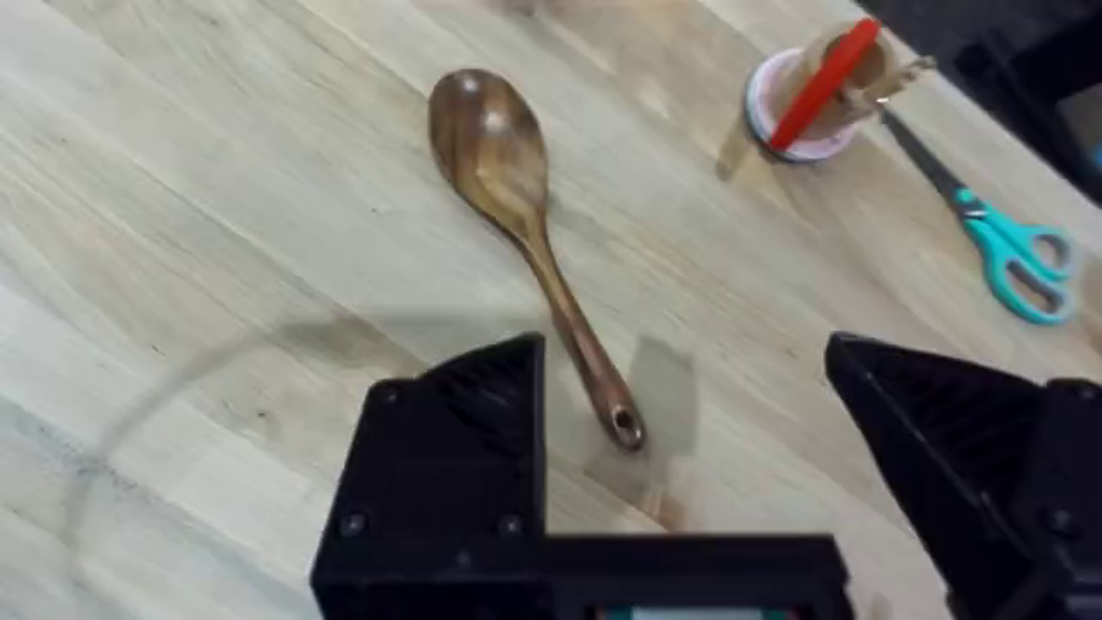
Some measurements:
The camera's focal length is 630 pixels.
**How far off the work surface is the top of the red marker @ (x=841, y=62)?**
13.2 centimetres

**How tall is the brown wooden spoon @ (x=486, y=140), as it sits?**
2.2 centimetres

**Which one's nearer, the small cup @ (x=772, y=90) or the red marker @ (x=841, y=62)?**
the red marker

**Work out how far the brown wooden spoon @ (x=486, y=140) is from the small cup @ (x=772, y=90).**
20.4 centimetres

